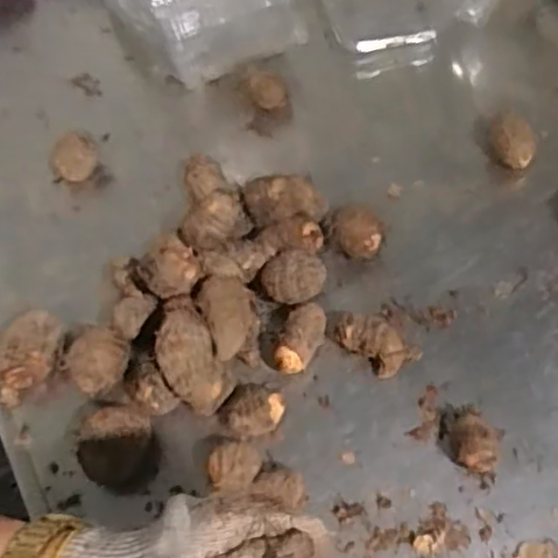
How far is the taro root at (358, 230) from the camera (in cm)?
64.9
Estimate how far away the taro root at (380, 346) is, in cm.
59.8
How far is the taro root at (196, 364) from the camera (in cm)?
55.9
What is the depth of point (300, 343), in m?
0.58
